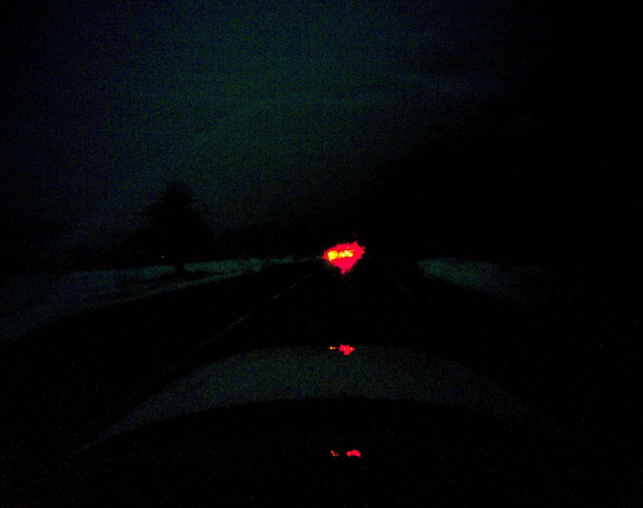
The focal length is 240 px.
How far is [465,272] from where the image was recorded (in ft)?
46.2

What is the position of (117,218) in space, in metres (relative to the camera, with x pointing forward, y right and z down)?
(7.80, -6.76, -1.09)

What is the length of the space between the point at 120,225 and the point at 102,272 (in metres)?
1.56

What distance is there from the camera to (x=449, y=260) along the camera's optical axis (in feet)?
78.3

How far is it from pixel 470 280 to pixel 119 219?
15.2m

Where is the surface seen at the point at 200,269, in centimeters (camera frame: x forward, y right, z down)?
(2050, -1066, 142)

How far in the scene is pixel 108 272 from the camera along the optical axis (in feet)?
25.3

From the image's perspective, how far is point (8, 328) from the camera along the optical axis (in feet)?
14.7

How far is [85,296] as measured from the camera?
9095 millimetres

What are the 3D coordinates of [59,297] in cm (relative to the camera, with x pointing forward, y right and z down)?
(885, -980, 163)

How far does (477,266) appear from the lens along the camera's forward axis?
16.3m

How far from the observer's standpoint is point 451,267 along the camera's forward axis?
18.1 m

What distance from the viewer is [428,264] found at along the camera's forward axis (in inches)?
944

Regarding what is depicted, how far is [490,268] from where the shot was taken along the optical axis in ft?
46.2
